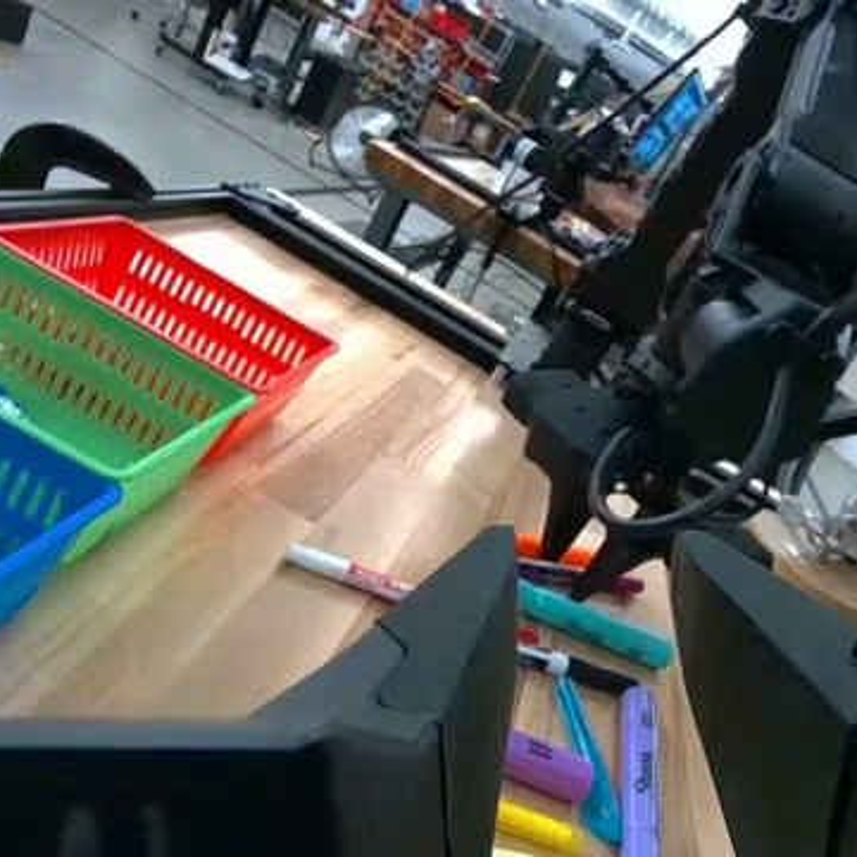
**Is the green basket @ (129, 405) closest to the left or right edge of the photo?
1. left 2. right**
1

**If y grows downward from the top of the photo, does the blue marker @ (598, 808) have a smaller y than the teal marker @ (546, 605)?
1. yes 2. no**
2

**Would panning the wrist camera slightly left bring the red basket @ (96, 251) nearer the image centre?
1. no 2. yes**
2

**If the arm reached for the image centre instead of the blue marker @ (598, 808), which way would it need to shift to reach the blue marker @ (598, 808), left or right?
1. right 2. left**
1

